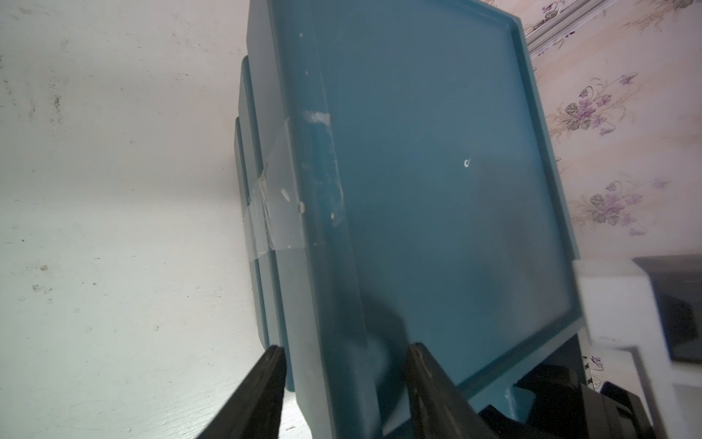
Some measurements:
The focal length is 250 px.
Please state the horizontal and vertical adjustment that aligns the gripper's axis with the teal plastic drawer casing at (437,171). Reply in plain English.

The sideways and vertical offset from the gripper's axis to the teal plastic drawer casing at (437,171) is 4.8 centimetres to the right and 4.9 centimetres up.

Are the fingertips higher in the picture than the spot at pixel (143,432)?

Yes.

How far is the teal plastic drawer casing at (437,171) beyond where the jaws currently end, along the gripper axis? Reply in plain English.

Estimated 6.5 centimetres.

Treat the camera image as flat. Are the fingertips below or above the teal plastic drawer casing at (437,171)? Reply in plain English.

In the camera image, the fingertips are below the teal plastic drawer casing at (437,171).

